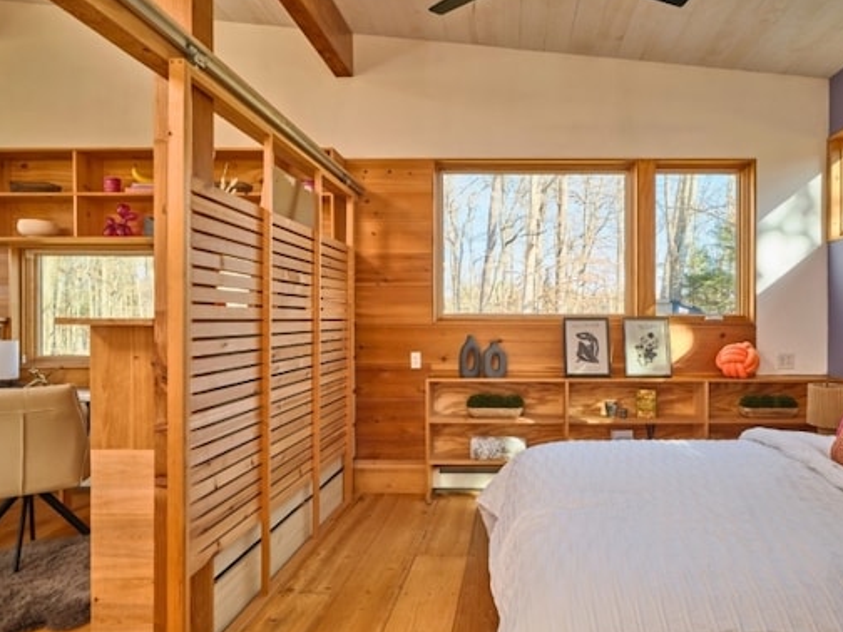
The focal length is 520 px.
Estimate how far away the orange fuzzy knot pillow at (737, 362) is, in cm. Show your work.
Edges: (715, 360), (760, 360)
True span ~ 30.0 cm
Span in the image = 760 - 715 = 45 px
Depth = focal length * true span / span in the image = 520 * 30.0 / 45 = 346.7 cm
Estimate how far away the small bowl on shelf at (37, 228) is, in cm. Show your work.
Edges: (15, 227), (59, 227)
True span ~ 31.0 cm
Span in the image = 59 - 15 = 44 px
Depth = focal length * true span / span in the image = 520 * 31.0 / 44 = 366.4 cm
